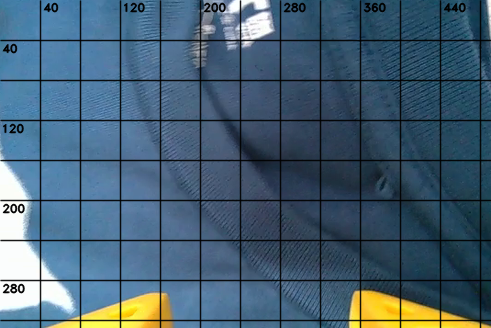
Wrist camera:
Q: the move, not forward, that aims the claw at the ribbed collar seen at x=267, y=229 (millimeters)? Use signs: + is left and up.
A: (-2, 13)
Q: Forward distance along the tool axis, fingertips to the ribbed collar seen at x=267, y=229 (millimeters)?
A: 18
